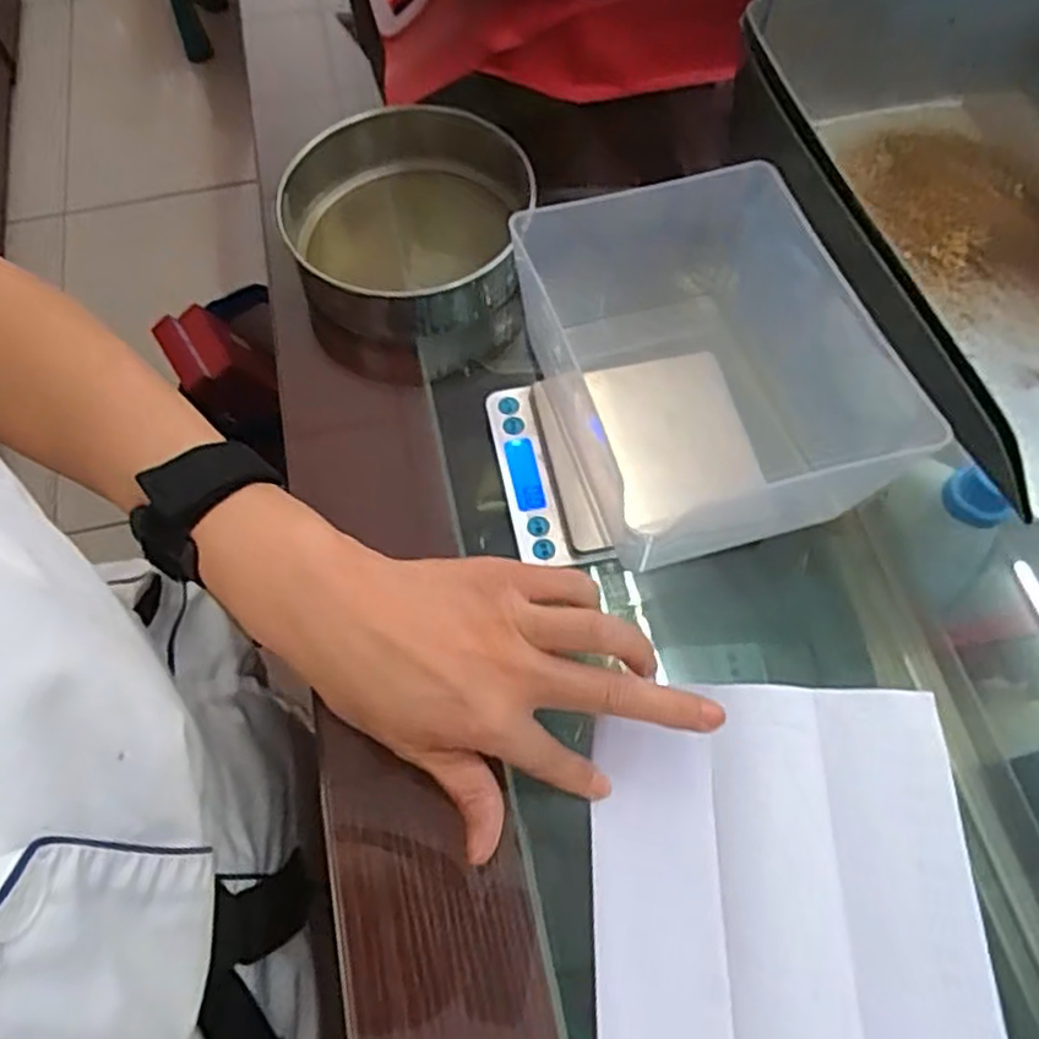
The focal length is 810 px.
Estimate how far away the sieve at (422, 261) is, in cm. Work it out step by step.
Endpoints: (411, 104), (411, 385)
Real size ≈ 16.9 cm
Size in pixels = 385 - 104 = 281 px
Depth = focal length · real size / size in pixels = 810 · 16.9 / 281 = 48.7 cm
